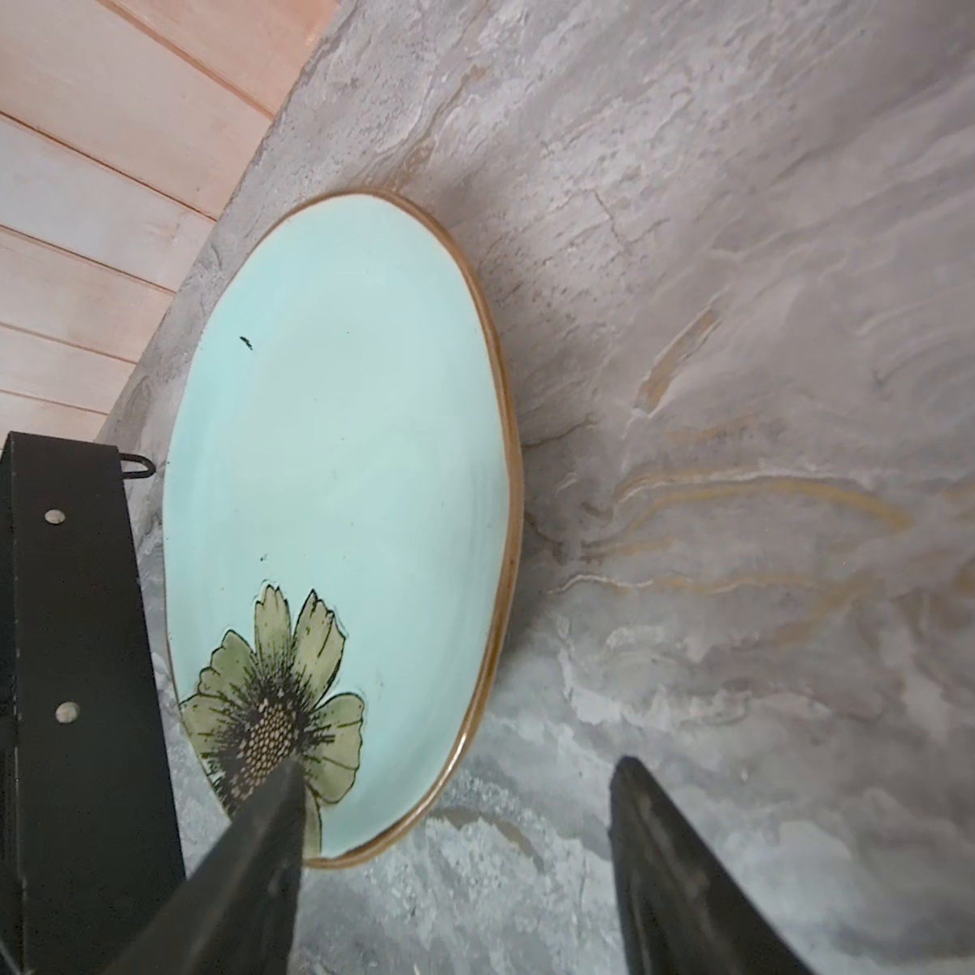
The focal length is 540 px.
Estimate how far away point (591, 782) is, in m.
0.124
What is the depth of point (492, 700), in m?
0.145
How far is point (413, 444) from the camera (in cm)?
16.4
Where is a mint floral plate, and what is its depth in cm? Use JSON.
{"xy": [344, 452], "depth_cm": 18.7}
